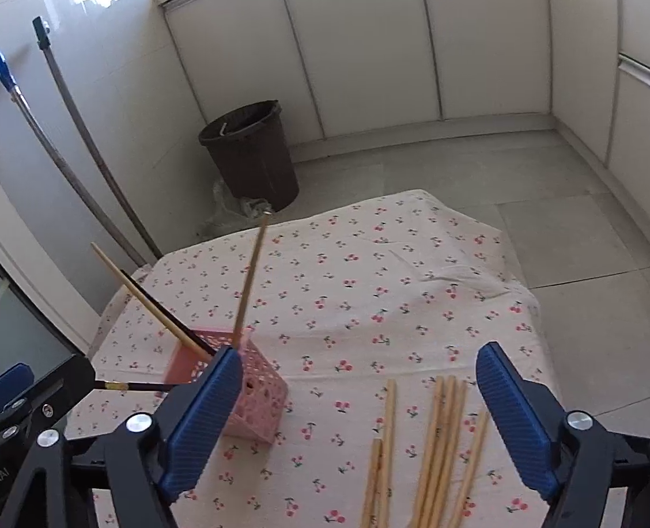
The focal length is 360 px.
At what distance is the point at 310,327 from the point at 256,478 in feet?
0.58

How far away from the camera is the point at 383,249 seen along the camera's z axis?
17.72 inches

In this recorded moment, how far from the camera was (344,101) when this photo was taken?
106.1cm

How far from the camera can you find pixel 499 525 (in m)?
0.20

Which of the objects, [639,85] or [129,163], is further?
[129,163]

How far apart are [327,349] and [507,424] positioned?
0.976 ft

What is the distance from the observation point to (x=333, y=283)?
431 millimetres

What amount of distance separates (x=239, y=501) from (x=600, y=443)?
320 millimetres

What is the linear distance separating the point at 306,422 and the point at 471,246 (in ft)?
1.03

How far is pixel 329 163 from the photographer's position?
1.21 metres

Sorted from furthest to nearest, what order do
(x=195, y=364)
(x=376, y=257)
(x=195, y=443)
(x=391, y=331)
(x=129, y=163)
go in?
1. (x=129, y=163)
2. (x=376, y=257)
3. (x=391, y=331)
4. (x=195, y=364)
5. (x=195, y=443)

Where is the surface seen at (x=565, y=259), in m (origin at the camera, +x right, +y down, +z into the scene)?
(0.529, -0.008, 0.655)

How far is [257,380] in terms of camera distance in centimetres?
30.2

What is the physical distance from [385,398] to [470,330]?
0.11m

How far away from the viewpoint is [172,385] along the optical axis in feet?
0.91

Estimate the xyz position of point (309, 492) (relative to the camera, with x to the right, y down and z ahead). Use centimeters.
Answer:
(-1.8, 20.2, 26.8)

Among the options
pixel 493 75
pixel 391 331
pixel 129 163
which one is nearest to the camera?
pixel 391 331

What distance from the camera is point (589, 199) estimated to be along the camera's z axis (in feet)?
2.48

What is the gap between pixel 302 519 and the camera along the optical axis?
0.821ft

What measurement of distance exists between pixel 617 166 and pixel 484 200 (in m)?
0.39

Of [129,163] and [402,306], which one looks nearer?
[402,306]

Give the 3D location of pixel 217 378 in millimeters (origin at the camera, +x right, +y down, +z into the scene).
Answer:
(-31, 32, 95)
